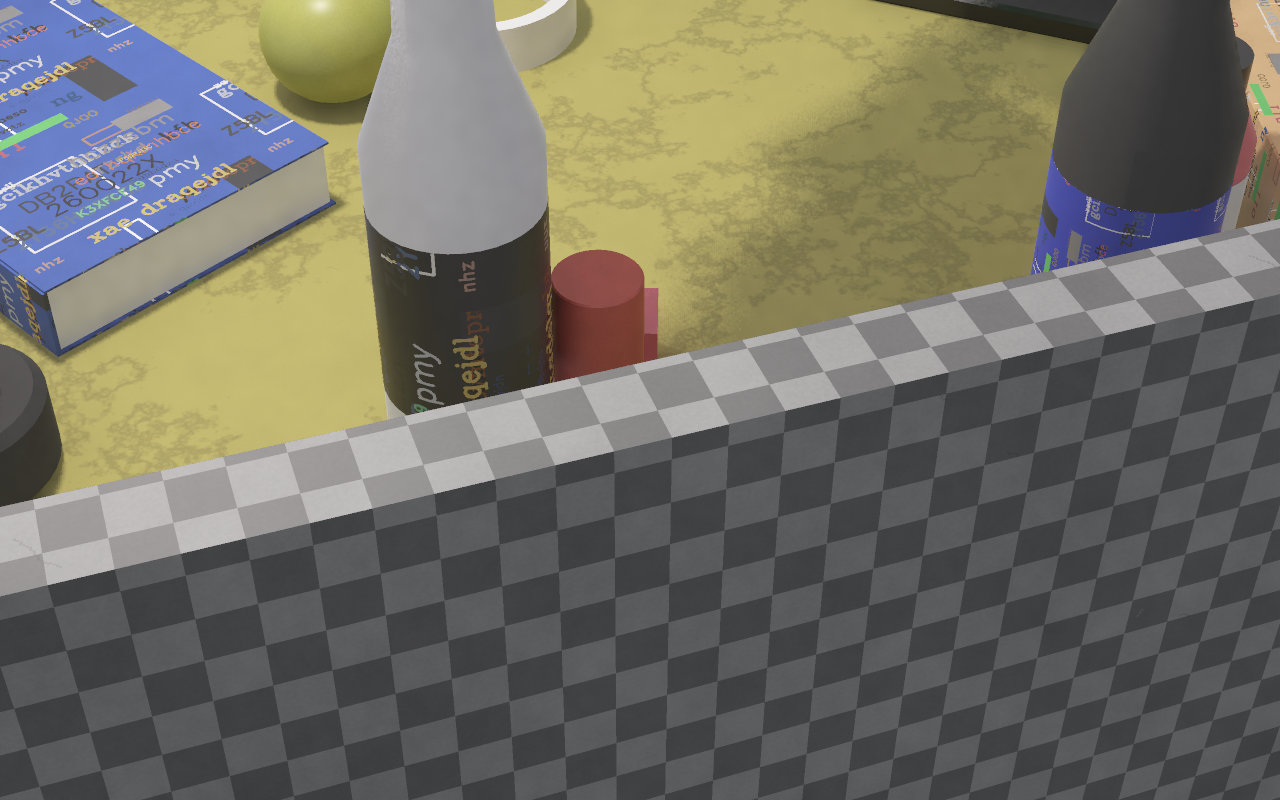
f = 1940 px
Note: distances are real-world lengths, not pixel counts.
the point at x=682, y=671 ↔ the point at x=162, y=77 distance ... 0.555 m.
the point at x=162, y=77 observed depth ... 0.842 m.
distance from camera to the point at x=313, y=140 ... 0.807 m.
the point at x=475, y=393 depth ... 0.651 m.
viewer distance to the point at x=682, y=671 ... 0.368 m.
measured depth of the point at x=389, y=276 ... 0.628 m.
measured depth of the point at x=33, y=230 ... 0.759 m.
